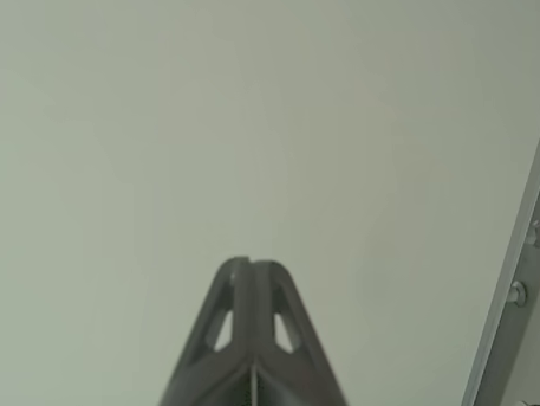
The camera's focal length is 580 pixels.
What's the depth to the spot at pixel column 79, row 149 in mm? Answer in JSON.
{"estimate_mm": 641}

Order the spot at pixel column 33, row 272 and the spot at pixel column 101, row 51 by distance to the camera: which is closest? Answer in JSON.
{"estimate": "spot at pixel column 101, row 51"}

Give me the direct distance from the spot at pixel column 181, row 245 to the spot at pixel column 79, row 149. Give it in mm. Answer in JSON.
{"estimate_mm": 170}

I'm trying to tell which is farther from the camera, the spot at pixel column 131, row 33 or the spot at pixel column 264, row 173. Answer in JSON.
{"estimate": "spot at pixel column 264, row 173"}

i need the depth for the spot at pixel column 40, row 162
Give it in mm. Answer in JSON.
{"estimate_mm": 639}

